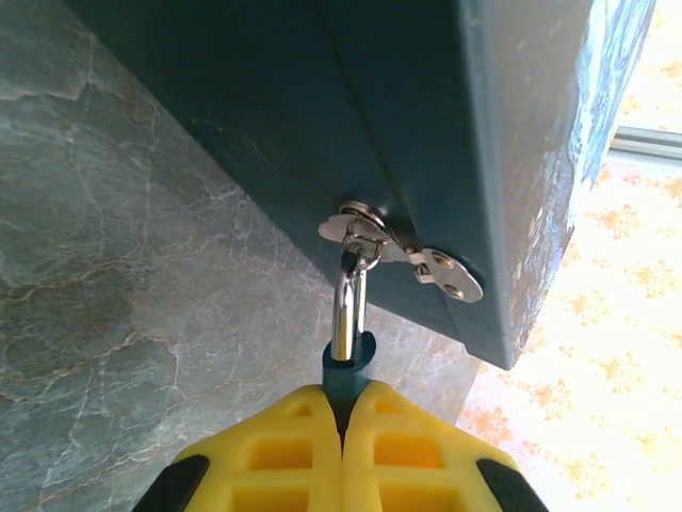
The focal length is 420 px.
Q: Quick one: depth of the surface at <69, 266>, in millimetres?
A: around 86 millimetres
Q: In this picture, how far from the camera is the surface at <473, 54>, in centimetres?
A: around 3.8 centimetres
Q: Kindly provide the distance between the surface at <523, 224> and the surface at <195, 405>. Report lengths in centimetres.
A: around 10.9 centimetres
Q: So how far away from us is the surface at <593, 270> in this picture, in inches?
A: around 24.4 inches
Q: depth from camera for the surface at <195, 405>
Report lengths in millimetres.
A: around 130 millimetres
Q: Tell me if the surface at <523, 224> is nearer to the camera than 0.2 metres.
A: yes
